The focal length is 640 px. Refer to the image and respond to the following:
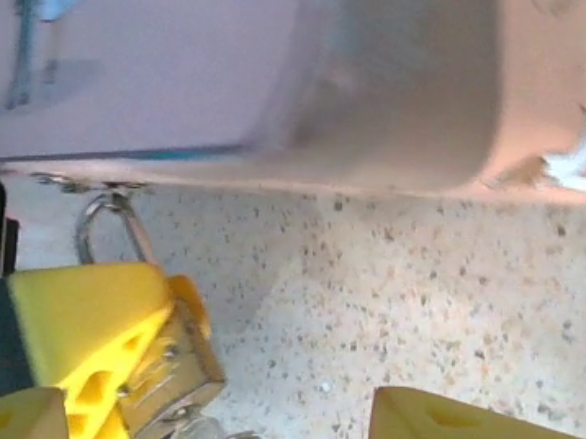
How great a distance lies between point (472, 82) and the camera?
94 millimetres

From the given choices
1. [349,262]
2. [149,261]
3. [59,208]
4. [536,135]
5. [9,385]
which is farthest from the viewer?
[59,208]

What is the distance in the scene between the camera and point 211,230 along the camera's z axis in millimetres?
283

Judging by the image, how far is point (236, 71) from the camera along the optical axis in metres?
0.089

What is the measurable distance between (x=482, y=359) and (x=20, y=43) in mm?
163

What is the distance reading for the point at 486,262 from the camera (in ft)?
0.585

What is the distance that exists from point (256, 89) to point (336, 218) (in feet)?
0.457

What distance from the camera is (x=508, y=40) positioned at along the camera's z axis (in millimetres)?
99

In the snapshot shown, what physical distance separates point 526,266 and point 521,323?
0.58 inches

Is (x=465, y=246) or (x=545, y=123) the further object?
(x=465, y=246)

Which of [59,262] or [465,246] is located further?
[59,262]

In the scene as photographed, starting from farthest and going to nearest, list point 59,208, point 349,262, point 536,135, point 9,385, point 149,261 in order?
point 59,208 > point 349,262 > point 149,261 > point 9,385 > point 536,135

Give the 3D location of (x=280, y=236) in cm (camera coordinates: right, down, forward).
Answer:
(-0.5, 0.6, 24.6)

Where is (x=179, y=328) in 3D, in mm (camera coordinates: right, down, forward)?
(-29, 27, 159)

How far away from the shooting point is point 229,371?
0.897ft

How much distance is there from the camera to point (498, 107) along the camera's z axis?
0.322ft

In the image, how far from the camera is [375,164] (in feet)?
0.302

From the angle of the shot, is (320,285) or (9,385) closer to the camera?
(9,385)

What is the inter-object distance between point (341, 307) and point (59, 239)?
0.284 metres

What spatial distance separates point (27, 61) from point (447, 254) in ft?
0.440

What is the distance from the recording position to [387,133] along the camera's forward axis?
88mm

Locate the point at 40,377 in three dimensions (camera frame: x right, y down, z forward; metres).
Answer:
(-0.059, 0.037, 0.144)

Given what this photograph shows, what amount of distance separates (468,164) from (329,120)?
0.030 meters
